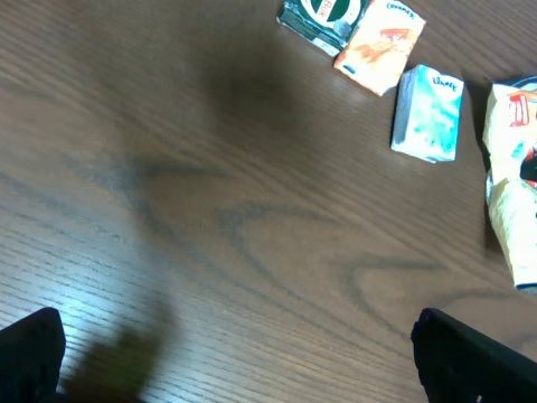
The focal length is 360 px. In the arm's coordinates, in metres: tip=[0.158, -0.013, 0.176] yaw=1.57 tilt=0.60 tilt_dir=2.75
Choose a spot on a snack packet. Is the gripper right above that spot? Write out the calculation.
Snack packet: at (323, 20)
Going straight down, the gripper lands at: (172, 269)
Offset right in the image ≈ 0.113 m
Offset up in the image ≈ 0.198 m
Image right, in the arm's axes = (cos(yaw), sin(yaw)) = (cos(1.57), sin(1.57)) = (0.001, 1.000)
Image up, in the arm's axes = (-sin(yaw), cos(yaw)) = (-1.000, 0.001)
Move = offset right × image right + offset up × image up = 0.113 × (0.001, 1.000) + 0.198 × (-1.000, 0.001) = (-0.198, 0.113) m
Goal = tip + move = (0.158, -0.013) + (-0.198, 0.113) = (-0.040, 0.100) m
Distance to move = √((-0.198)² + 0.113²) = 0.228 m
Lined up (within 0.02 m)? 0.228 ≥ 0.02, so no
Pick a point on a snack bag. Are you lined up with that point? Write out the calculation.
Snack bag: at (373, 57)
Going straight down, the gripper lands at: (172, 269)
Offset right in the image ≈ 0.158 m
Offset up in the image ≈ 0.174 m
Image right, in the arm's axes = (cos(yaw), sin(yaw)) = (cos(1.57), sin(1.57)) = (0.001, 1.000)
Image up, in the arm's axes = (-sin(yaw), cos(yaw)) = (-1.000, 0.001)
Move = offset right × image right + offset up × image up = 0.158 × (0.001, 1.000) + 0.174 × (-1.000, 0.001) = (-0.174, 0.158) m
Goal = tip + move = (0.158, -0.013) + (-0.174, 0.158) = (-0.016, 0.145) m
Distance to move = √((-0.174)² + 0.158²) = 0.235 m
Lined up (within 0.02 m)? 0.235 ≥ 0.02, so no
